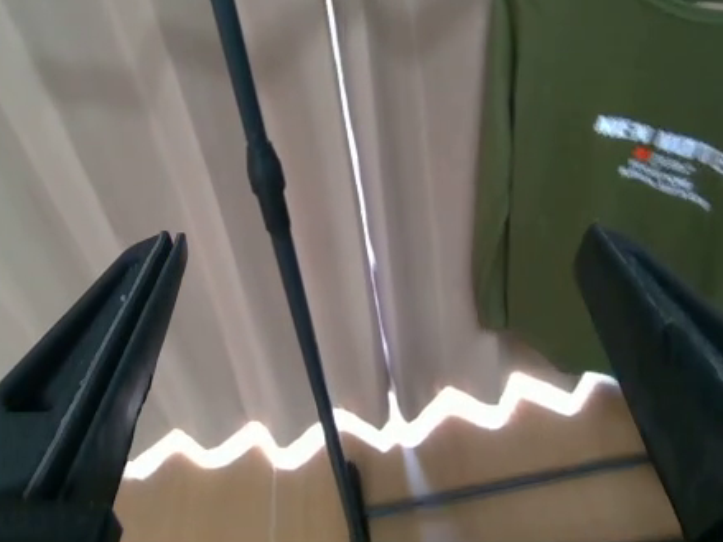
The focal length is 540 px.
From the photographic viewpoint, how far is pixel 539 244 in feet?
3.075

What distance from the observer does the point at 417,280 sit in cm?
99.8

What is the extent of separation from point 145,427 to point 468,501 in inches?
27.71

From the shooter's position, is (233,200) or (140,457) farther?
(140,457)

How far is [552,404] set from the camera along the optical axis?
47.64 inches

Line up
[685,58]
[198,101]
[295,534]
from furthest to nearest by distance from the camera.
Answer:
[295,534] > [198,101] > [685,58]

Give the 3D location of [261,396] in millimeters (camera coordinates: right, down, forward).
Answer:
(-212, 263, 1126)

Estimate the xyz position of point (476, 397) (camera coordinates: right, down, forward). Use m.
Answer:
(0.259, 0.286, 1.225)

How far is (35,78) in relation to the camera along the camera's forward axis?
68.6 cm

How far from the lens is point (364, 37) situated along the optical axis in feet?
2.327

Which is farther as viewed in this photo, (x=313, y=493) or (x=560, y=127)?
(x=313, y=493)

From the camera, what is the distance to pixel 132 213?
84.1cm

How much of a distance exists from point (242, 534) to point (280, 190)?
0.778m

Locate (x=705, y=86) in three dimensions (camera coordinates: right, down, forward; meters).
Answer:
(0.350, -0.188, 0.557)

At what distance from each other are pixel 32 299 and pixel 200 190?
0.393 m

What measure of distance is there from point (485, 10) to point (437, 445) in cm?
85.7

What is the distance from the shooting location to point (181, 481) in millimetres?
1122

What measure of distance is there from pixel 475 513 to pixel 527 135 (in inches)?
27.86

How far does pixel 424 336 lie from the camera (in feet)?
3.581

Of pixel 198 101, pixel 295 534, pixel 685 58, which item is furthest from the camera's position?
pixel 295 534

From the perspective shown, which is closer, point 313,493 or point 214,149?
point 214,149

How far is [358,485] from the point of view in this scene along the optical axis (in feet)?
3.663

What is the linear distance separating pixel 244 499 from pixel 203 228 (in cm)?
57.3
